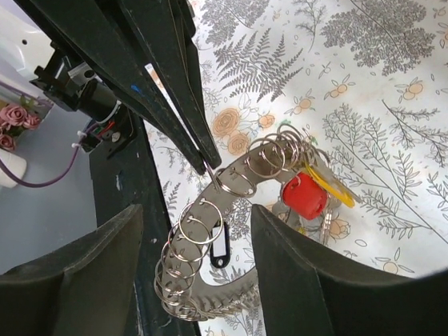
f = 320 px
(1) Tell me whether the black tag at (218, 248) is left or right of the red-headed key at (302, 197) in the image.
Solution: Left.
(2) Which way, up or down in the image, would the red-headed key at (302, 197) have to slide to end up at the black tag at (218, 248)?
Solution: Down.
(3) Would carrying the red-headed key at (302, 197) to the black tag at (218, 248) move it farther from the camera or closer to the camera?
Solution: Farther.
